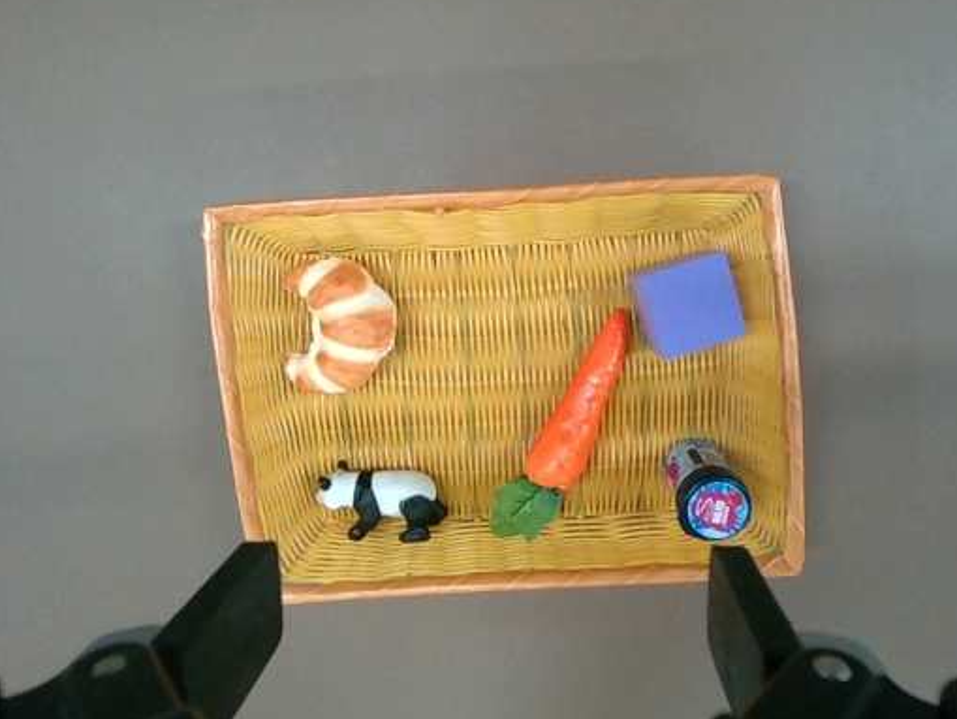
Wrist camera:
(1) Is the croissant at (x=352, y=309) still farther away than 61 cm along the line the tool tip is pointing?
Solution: no
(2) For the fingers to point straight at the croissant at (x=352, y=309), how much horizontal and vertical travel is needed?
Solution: left by 12.2 cm, then up by 3.4 cm
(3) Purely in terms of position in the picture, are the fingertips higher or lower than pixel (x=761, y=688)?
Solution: higher
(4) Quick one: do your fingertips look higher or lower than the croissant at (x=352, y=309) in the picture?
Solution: lower
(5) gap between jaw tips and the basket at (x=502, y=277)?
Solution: 40.2 cm
